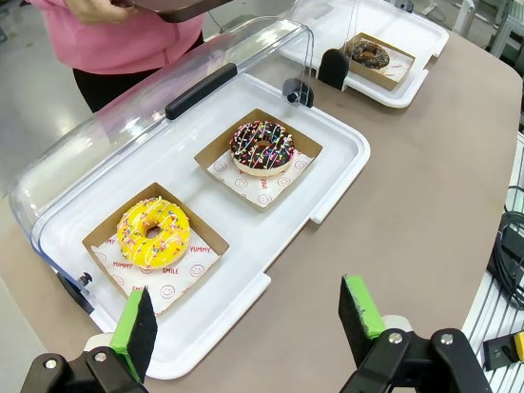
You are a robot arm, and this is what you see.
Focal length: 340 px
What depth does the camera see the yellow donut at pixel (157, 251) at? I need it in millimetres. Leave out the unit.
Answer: 401
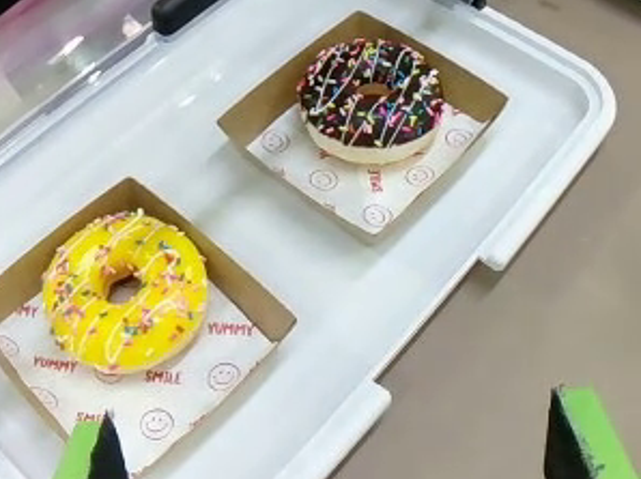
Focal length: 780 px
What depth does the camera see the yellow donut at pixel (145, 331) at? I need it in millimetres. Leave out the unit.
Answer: 400
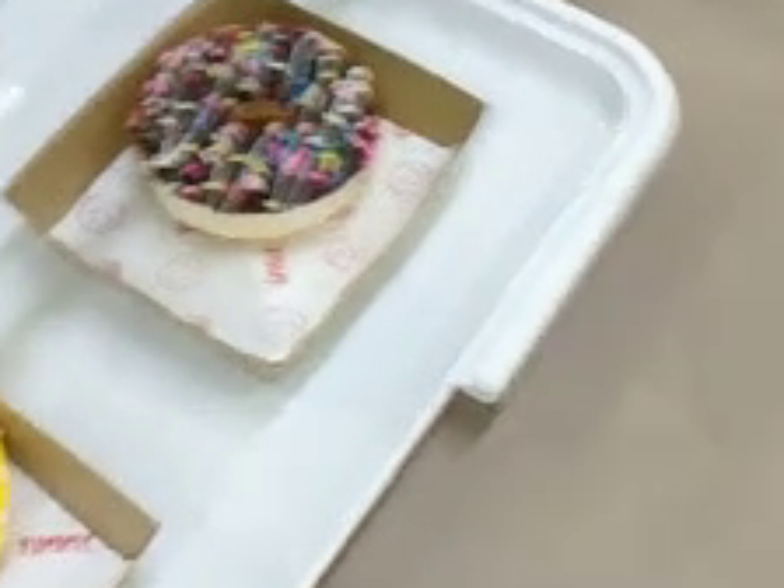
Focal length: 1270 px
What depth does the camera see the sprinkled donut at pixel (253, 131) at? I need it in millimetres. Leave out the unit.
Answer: 466
